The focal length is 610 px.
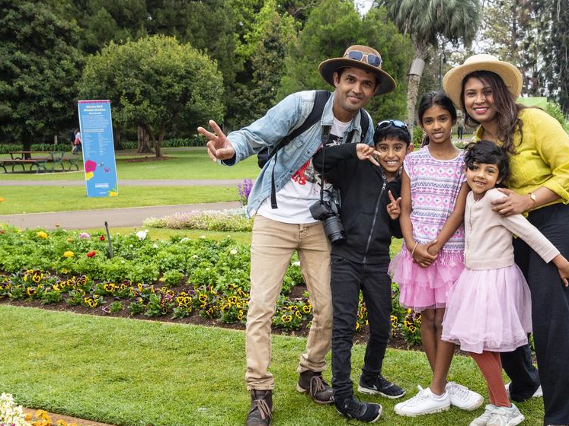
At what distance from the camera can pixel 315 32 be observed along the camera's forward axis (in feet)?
76.8

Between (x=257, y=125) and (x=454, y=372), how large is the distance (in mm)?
2108

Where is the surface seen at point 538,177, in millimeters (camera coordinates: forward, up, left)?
(2911, 175, -1256)

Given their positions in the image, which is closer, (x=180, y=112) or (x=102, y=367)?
(x=102, y=367)

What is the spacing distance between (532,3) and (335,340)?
47.9 m

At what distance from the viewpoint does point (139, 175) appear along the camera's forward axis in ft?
73.9

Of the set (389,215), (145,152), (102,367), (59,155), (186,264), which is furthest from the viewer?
(145,152)

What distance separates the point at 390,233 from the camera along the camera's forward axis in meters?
3.48

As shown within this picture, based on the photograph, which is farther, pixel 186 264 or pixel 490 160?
pixel 186 264

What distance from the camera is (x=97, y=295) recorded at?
6.05 metres

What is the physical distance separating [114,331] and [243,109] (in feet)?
119

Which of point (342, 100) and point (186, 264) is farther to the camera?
point (186, 264)

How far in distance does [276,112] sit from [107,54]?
28.6 metres

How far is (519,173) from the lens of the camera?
295 centimetres

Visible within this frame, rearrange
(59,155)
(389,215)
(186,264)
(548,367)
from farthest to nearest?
1. (59,155)
2. (186,264)
3. (389,215)
4. (548,367)

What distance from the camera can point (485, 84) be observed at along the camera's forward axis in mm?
3069

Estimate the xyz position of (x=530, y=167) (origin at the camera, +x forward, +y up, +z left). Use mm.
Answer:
(2915, 224, -1215)

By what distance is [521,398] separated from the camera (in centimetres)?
354

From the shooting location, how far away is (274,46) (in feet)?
129

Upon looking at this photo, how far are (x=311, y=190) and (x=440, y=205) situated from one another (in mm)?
731

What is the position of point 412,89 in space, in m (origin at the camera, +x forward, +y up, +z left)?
(26.62, 5.50, -5.69)

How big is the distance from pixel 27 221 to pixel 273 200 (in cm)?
912

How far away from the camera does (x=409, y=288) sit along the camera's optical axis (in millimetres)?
3396
